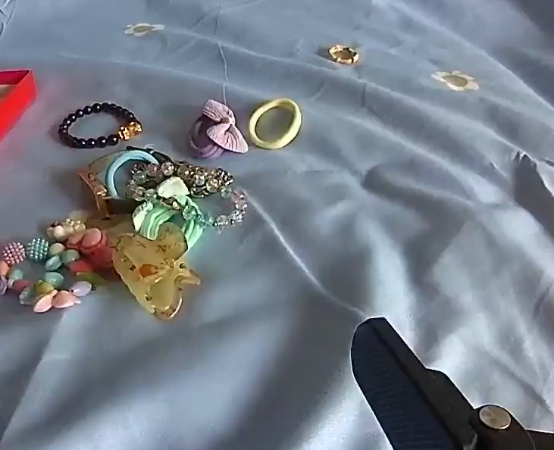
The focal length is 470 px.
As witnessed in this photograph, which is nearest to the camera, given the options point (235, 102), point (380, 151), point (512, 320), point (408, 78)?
point (512, 320)

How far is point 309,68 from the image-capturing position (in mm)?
376

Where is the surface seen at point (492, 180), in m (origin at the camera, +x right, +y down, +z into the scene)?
(0.143, -0.026, 0.283)

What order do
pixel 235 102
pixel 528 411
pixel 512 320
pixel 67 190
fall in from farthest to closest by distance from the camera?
pixel 235 102
pixel 67 190
pixel 512 320
pixel 528 411

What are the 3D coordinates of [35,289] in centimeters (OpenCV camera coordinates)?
(-11.2, 3.3, 19.7)

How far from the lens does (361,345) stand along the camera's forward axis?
0.363ft

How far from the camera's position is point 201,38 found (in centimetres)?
44.5

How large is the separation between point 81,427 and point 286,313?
0.097 metres

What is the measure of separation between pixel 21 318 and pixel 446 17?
21.25 inches

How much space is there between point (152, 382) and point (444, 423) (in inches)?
4.85

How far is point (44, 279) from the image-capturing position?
20.4cm

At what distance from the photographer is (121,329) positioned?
19.2 centimetres

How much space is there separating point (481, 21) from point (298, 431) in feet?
1.726

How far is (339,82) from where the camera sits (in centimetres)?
35.6

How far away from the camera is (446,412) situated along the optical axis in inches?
3.09

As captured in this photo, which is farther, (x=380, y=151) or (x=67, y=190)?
(x=380, y=151)

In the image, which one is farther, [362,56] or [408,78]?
[362,56]

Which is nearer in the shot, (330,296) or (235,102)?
(330,296)

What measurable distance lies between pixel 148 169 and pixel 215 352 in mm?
135

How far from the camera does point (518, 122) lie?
329mm

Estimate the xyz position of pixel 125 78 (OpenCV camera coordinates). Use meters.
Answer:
(-0.128, -0.127, 0.372)

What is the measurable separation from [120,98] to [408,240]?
0.258 meters

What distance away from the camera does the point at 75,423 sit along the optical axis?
0.148m
